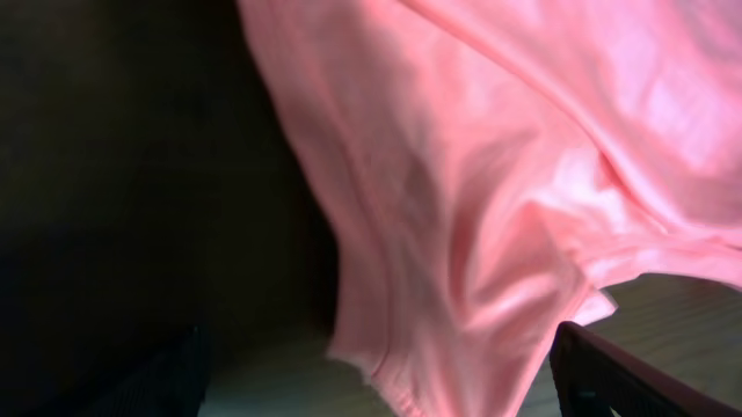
**In the wrist cam, what up/down offset separates the end effector's pointing axis from the pink cloth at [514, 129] in inches?**
1.4 inches up.

**how much further forward from the jaw tips to the pink cloth
In inches, please.**
3.1 inches.

**how far is the pink cloth off the gripper centerline, left or right in inches?**
2.2 inches to the right.

